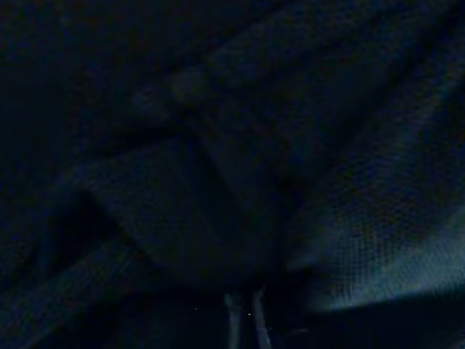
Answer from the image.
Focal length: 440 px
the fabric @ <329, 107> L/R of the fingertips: Right.
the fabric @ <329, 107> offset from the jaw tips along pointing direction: 0.5 centimetres.
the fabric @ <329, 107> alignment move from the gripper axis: Right: 1.6 centimetres, up: 4.1 centimetres.
